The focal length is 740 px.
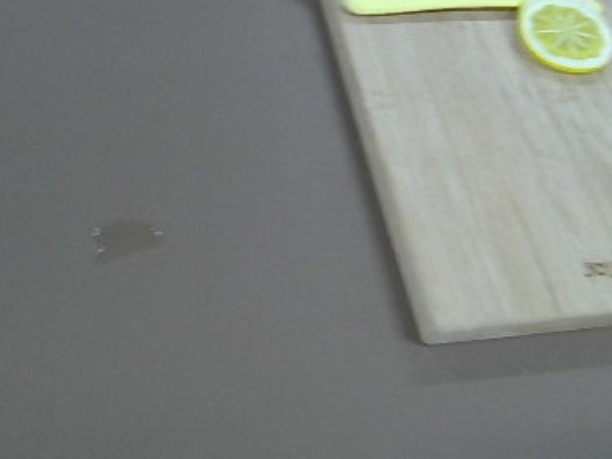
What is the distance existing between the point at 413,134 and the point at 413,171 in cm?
3.1

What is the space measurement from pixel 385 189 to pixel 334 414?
140mm

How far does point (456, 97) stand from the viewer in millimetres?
496

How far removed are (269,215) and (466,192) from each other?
0.118m

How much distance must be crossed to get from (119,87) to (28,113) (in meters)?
0.061

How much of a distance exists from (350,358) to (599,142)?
219 mm

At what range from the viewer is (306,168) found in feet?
1.502

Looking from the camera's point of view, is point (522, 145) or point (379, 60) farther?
point (379, 60)

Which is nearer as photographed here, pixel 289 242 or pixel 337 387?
pixel 337 387

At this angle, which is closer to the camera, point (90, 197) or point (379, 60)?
point (90, 197)

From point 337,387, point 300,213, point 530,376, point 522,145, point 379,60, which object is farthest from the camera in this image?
point 379,60

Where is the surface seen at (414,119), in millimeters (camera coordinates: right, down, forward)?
(69, -70, 479)

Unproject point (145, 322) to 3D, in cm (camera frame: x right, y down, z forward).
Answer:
(-8.4, 4.9, 38.7)

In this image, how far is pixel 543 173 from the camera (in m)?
0.460

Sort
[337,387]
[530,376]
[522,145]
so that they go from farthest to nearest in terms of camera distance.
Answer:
[522,145]
[530,376]
[337,387]

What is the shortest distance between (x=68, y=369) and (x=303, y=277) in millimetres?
134

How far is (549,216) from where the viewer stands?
0.449 metres

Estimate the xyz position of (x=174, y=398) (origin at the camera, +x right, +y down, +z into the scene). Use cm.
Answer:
(-6.5, 8.4, 36.5)

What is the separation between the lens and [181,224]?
1.387 ft

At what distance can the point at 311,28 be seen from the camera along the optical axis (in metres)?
0.551

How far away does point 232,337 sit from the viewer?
388mm

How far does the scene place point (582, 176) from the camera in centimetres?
46.2

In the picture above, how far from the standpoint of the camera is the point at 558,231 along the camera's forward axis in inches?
17.41
